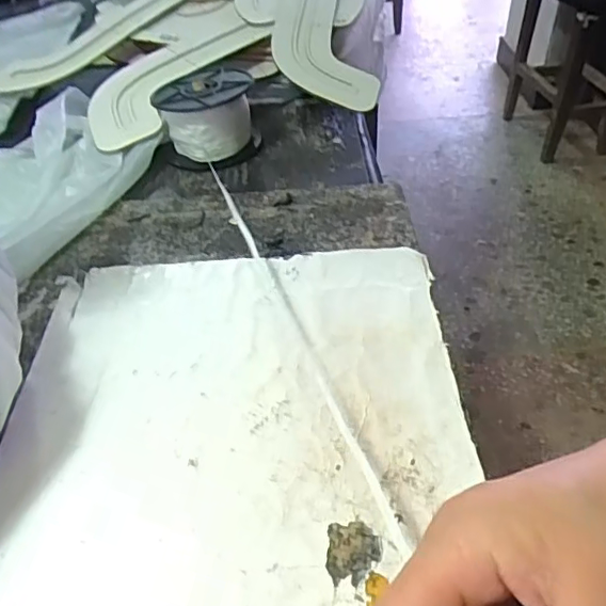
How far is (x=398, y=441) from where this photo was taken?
31.8 cm

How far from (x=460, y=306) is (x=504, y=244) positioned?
0.32 metres

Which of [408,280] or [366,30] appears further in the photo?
[366,30]

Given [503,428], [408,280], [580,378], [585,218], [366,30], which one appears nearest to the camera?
[408,280]

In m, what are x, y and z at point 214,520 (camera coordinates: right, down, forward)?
(-0.043, 0.105, 0.291)

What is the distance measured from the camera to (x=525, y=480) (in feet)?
0.64

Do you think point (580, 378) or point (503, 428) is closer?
point (503, 428)

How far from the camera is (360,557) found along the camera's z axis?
275 mm

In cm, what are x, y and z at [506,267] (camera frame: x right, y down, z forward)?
(52.8, -9.3, 156.1)

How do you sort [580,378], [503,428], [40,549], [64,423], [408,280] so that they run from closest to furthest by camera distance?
[40,549] < [64,423] < [408,280] < [503,428] < [580,378]

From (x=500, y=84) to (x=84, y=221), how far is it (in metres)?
2.35

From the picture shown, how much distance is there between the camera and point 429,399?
0.34 metres

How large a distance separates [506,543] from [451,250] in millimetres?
1499

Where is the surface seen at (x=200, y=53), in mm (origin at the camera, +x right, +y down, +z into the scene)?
(-108, -260, 628)

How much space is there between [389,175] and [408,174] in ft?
0.24

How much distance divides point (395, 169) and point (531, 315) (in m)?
0.74

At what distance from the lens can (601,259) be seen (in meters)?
1.56

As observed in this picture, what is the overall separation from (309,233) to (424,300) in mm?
108

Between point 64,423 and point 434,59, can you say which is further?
point 434,59

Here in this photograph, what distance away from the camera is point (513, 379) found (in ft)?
4.23

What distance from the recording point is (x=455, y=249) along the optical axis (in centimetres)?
162.7

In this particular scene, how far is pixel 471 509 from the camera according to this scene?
191 millimetres

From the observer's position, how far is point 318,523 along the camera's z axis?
288 mm
